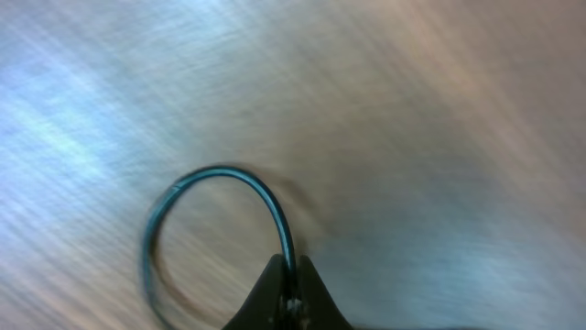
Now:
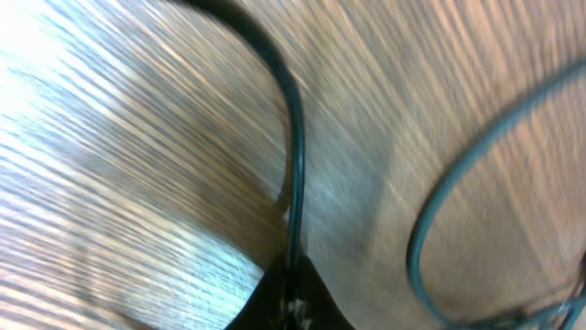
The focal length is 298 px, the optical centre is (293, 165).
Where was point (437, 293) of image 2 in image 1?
out of view
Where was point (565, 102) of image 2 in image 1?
out of view
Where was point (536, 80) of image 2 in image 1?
out of view
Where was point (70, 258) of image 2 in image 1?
out of view
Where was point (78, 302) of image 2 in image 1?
out of view
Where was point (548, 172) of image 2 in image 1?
out of view
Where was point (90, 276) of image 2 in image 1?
out of view
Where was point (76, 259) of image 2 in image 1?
out of view
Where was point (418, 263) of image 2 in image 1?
out of view
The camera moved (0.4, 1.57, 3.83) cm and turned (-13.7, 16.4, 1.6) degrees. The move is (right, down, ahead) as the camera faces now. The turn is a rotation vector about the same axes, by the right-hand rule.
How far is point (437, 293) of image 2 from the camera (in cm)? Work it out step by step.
Same point in image 1: out of view, so can't triangulate
Depth by eye: about 12.9 cm
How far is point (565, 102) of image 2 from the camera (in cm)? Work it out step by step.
Same point in image 1: out of view, so can't triangulate
Depth by eye: about 9.7 cm
